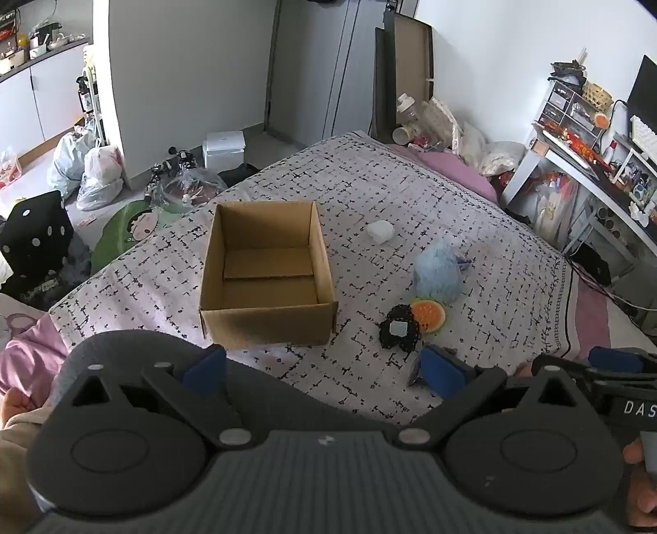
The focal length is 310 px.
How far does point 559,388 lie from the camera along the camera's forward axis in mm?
69

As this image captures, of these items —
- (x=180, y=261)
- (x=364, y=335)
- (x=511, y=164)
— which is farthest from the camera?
(x=511, y=164)

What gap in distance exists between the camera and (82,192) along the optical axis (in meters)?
1.065

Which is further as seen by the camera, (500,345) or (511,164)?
(511,164)

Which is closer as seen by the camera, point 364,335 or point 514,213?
point 364,335

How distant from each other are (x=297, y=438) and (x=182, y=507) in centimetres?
2.9

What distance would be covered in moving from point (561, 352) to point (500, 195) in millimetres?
614

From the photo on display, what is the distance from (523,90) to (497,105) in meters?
0.132

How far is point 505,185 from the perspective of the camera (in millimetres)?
854

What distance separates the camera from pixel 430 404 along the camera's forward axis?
363 millimetres

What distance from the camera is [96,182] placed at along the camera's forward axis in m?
1.053

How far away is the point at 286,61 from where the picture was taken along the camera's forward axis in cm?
135.4

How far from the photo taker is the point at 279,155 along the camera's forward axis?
156.8cm

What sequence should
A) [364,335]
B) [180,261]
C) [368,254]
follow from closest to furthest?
1. [364,335]
2. [180,261]
3. [368,254]

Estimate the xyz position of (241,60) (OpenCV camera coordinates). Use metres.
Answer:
(-0.434, -1.107, 1.255)

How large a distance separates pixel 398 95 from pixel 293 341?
85.3 cm

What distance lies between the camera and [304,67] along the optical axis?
132.4cm

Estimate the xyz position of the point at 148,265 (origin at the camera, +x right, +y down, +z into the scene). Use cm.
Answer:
(-28.9, -1.6, 44.0)

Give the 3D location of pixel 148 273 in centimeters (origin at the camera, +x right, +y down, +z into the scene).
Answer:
(-28.2, -0.2, 43.1)

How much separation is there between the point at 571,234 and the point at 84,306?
1.383 m

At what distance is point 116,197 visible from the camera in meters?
1.172

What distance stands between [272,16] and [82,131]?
1151 mm

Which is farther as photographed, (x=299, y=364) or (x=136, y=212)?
(x=136, y=212)
